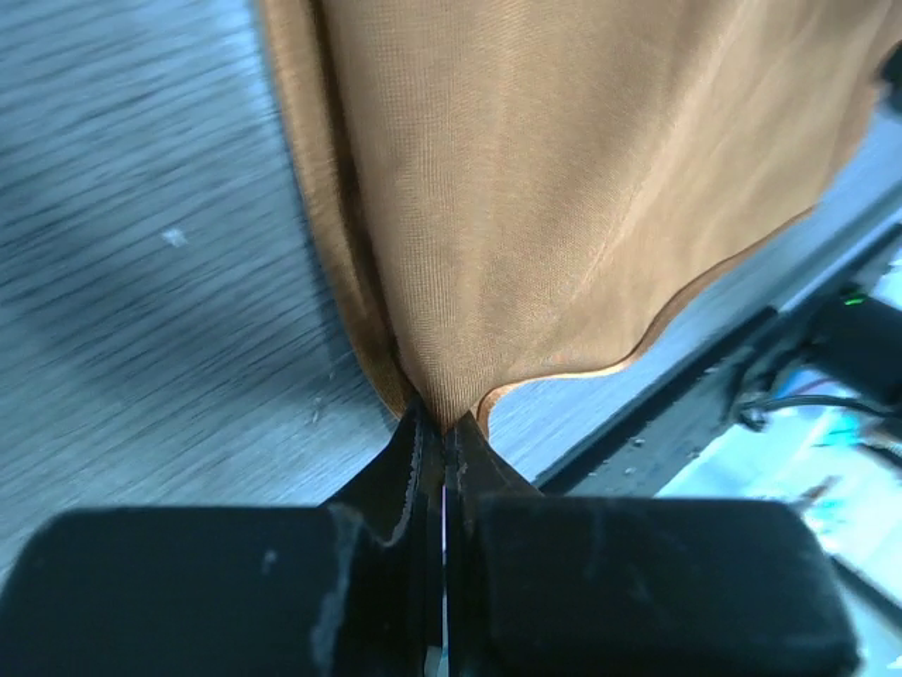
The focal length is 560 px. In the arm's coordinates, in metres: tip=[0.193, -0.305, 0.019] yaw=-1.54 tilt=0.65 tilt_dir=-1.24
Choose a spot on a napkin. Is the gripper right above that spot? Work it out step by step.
Napkin: at (564, 185)
Going straight down, the gripper lands at: (421, 390)
Offset right in the image ≈ 0.044 m
Offset up in the image ≈ 0.050 m
Image right, in the arm's axes = (cos(yaw), sin(yaw)) = (cos(-1.54), sin(-1.54)) = (0.031, -1.000)
Image up, in the arm's axes = (-sin(yaw), cos(yaw)) = (1.000, 0.031)
Move = offset right · image right + offset up · image up = 0.044 · (0.031, -1.000) + 0.050 · (1.000, 0.031) = (0.051, -0.042) m
Target = tip + move = (0.193, -0.305) + (0.051, -0.042) = (0.244, -0.347) m
Distance to move = √(0.051² + (-0.042)²) = 0.066 m
Lined up (within 0.02 m)? 0.066 ≥ 0.02, so no
